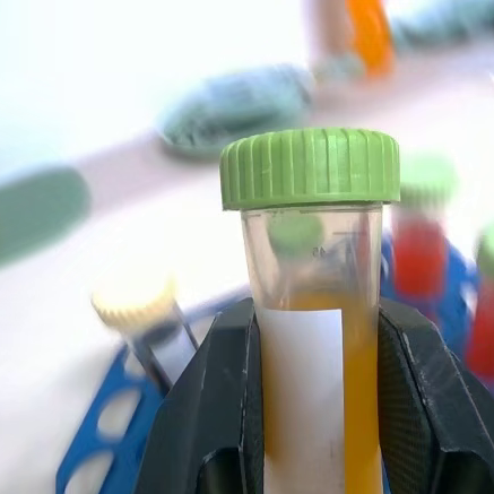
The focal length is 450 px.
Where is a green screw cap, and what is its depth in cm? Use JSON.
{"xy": [309, 166], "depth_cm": 7.1}
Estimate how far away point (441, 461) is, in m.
0.059
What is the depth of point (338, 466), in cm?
8.1
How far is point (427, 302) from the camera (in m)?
0.245
